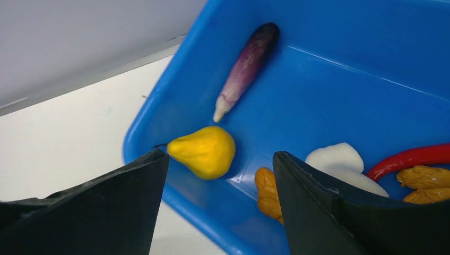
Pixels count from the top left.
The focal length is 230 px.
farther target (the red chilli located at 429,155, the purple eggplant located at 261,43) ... The purple eggplant
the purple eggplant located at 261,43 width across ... 1.5in
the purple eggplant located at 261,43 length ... 6.7in
